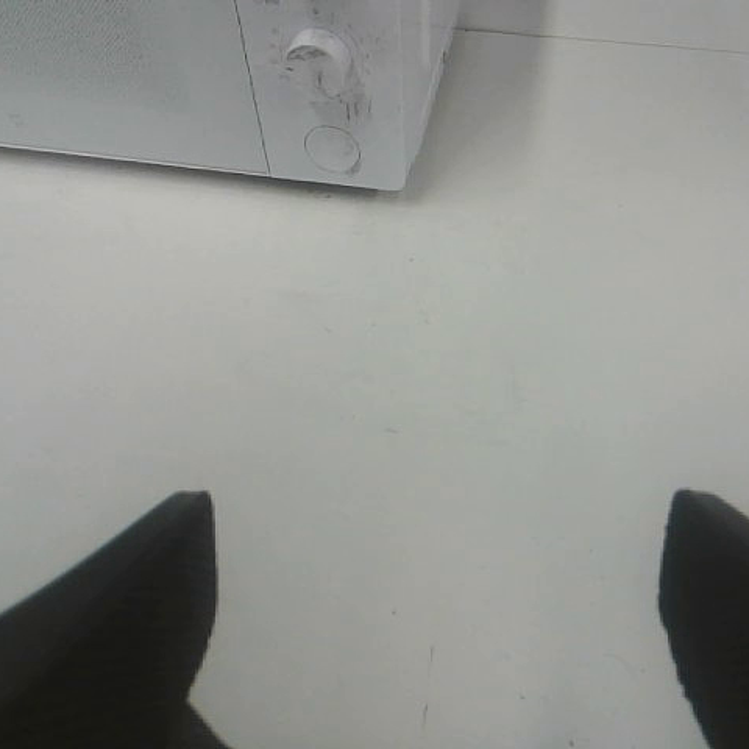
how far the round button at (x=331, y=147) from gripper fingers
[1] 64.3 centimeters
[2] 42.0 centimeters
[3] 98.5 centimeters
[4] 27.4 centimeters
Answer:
2
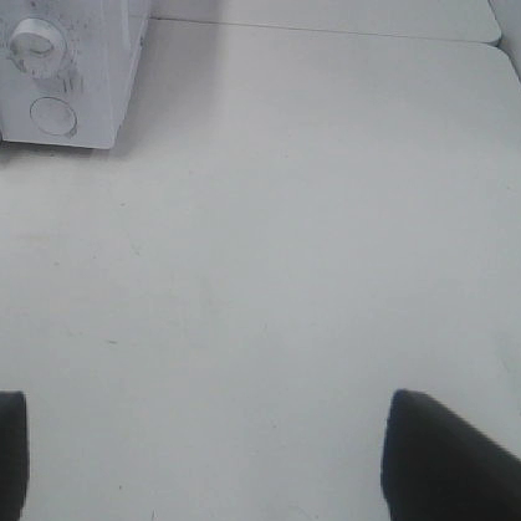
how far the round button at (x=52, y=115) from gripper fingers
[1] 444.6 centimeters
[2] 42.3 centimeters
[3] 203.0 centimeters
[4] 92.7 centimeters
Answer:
2
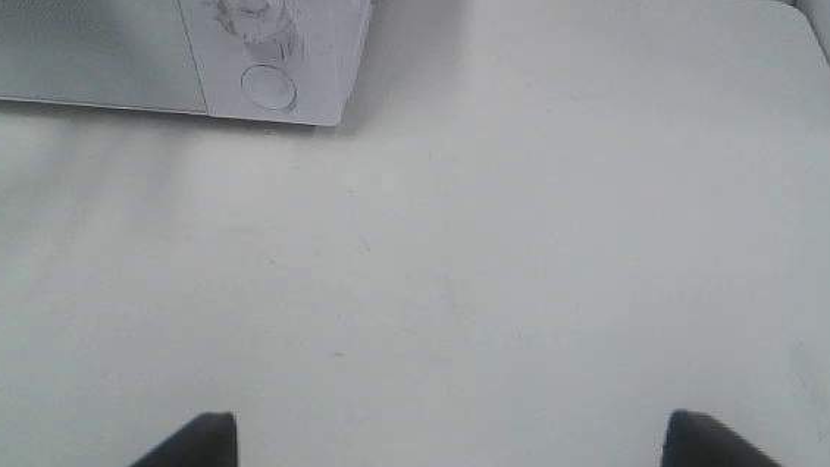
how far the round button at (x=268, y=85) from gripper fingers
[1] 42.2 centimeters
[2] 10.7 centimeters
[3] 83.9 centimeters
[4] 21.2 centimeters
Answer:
1
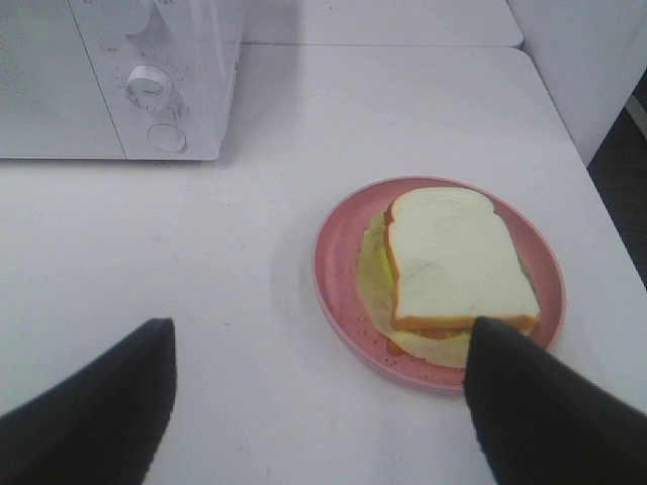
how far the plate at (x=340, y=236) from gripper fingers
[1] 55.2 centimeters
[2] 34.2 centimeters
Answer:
2
